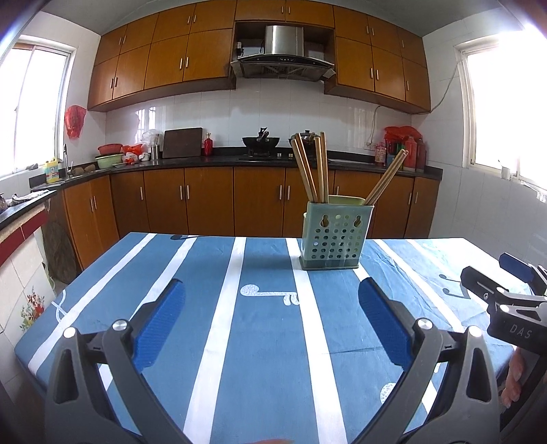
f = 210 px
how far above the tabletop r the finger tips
6.3 inches
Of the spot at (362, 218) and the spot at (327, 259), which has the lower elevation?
the spot at (327, 259)
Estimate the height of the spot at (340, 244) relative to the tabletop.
2.3 inches
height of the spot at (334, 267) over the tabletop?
0.0 inches
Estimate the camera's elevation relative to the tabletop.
9.4 inches
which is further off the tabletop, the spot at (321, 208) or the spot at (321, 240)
the spot at (321, 208)
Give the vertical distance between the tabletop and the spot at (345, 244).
2.3 inches
